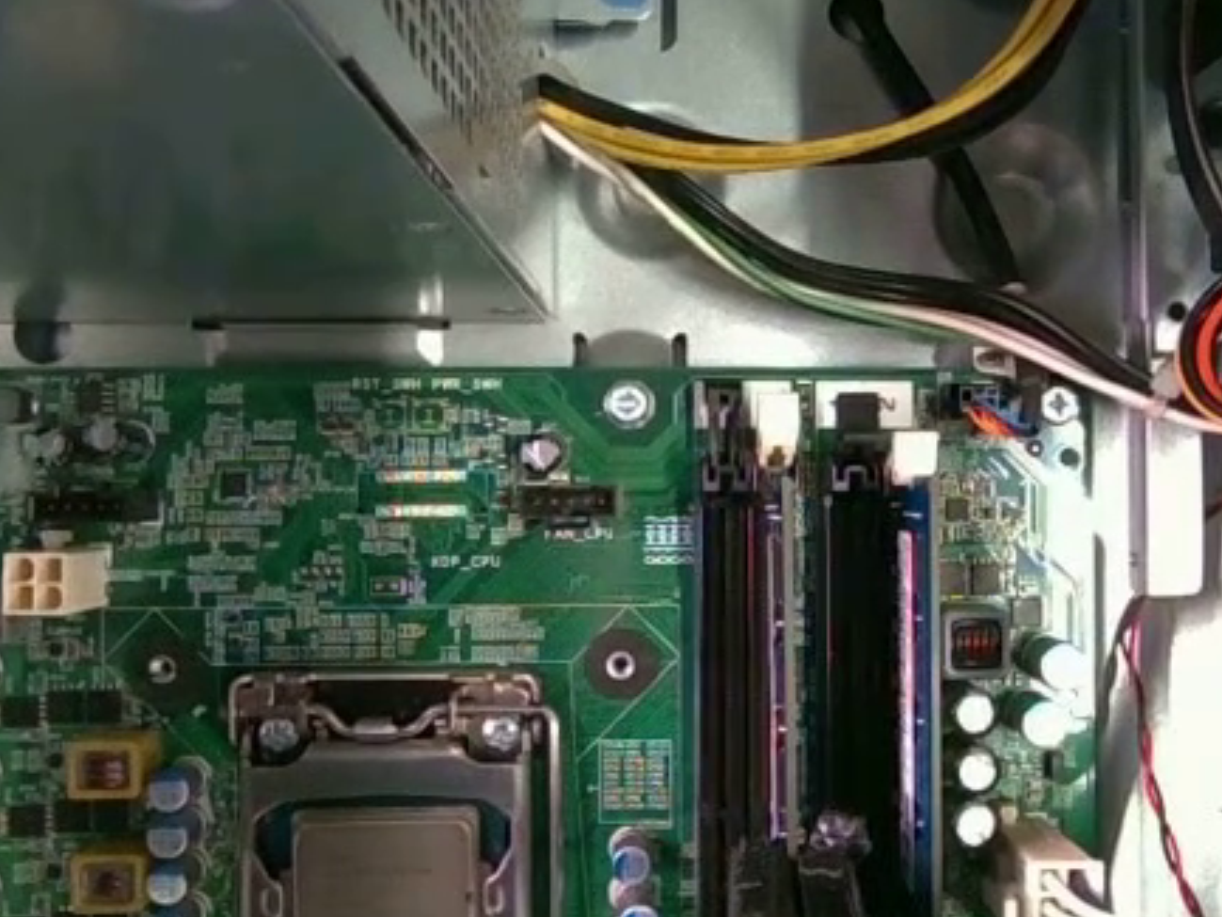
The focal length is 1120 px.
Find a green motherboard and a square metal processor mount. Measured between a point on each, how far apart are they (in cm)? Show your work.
Green motherboard: pixel (277, 706), depth ≈ 18.1 cm
Square metal processor mount: pixel (382, 884), depth ≈ 17.9 cm
Offset in the image plane ≈ 3.3 cm
Depth offset = 18.1 − 17.9 = 0.2 cm
Total distance = √(offset in the image plane² + depth offset²) = √(3.3² + 0.2²) = 3.3 cm
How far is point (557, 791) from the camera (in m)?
0.18
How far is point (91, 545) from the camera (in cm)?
18.2
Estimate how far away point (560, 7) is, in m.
0.20
